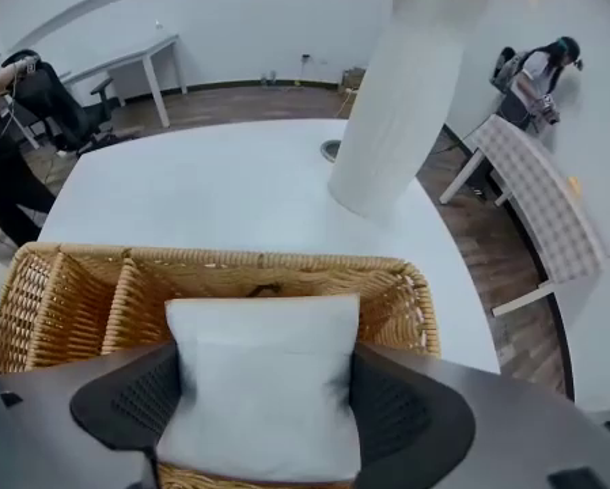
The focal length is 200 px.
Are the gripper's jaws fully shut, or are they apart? The jaws are apart, with a white package between them.
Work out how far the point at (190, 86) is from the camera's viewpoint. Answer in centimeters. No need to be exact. Approximately 182 cm
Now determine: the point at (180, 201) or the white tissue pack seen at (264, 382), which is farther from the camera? The point at (180, 201)
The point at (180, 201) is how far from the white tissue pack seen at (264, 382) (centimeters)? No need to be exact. Approximately 24 cm
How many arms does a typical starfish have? A typical starfish has five arms, though some species have many more.
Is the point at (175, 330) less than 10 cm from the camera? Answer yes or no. Yes
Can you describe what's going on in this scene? A gripper with two black fingers is positioned around a white package at a woven basket on a white table. Behind it is a room with white walls and a wood-look floor, with more tables and an office chair. A person wearing a backpack stands by a checkered-topped table on the right, and part of another person shows at the left edge.
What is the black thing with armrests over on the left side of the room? It is a black office chair.
